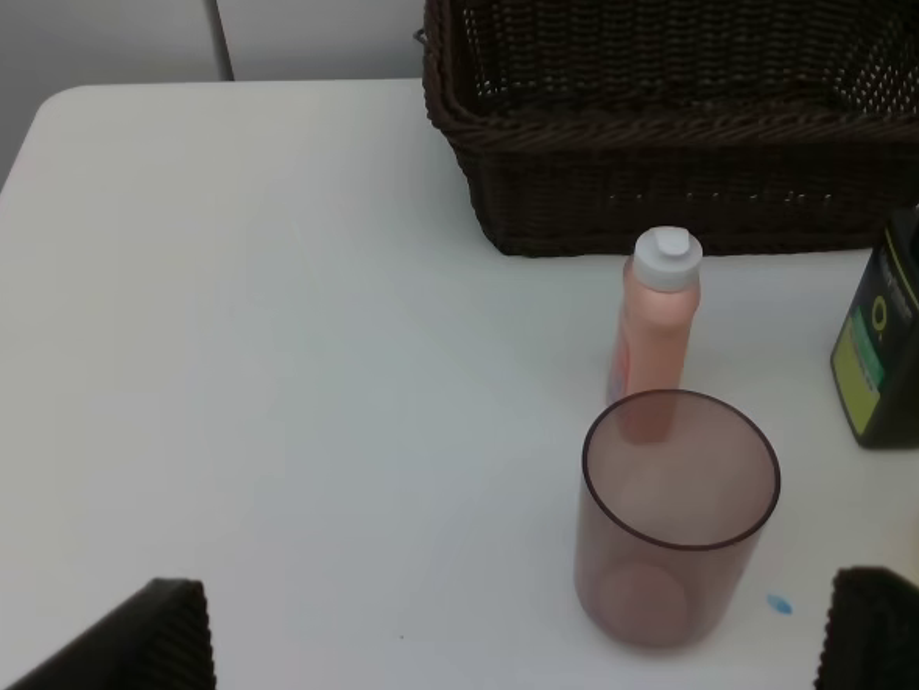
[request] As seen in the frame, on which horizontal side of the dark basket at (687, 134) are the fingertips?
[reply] Left.
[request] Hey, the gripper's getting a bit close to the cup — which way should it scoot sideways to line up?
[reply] Right.
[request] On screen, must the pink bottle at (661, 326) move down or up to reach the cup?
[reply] Down.
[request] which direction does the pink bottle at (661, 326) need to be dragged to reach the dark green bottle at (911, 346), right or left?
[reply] Right.
